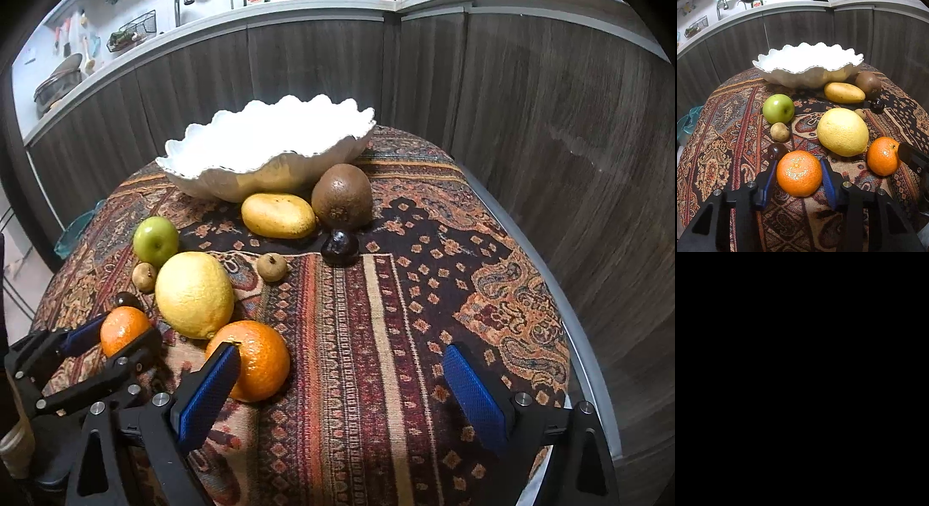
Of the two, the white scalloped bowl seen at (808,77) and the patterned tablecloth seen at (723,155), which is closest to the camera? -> The patterned tablecloth.
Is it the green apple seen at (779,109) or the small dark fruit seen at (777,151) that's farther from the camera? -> The green apple.
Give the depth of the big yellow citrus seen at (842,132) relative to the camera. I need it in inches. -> About 4.5 inches.
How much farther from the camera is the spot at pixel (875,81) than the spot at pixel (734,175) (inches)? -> About 2.2 inches.
